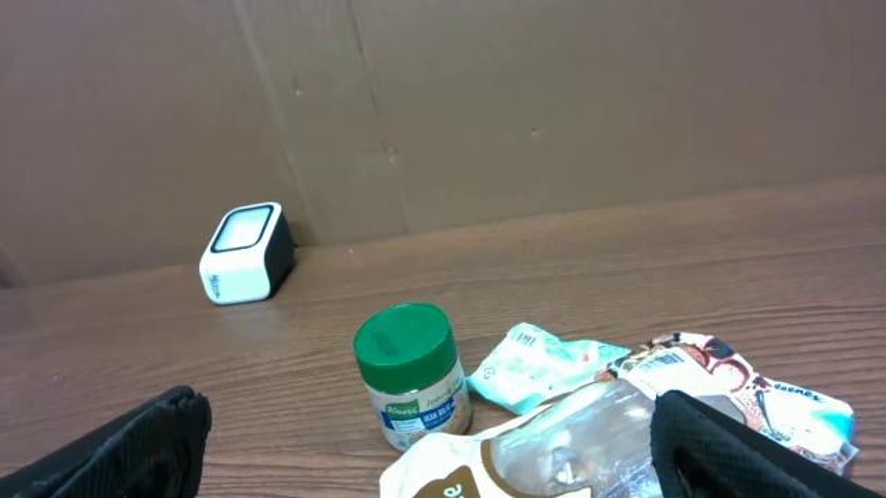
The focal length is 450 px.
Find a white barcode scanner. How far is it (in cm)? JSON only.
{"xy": [247, 262], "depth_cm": 54.2}
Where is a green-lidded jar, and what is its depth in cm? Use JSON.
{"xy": [404, 340], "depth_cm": 28.5}
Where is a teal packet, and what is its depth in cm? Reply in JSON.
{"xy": [536, 365], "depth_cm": 32.9}
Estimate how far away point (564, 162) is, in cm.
58.3
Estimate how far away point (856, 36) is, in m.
0.477
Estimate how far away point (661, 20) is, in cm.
49.5
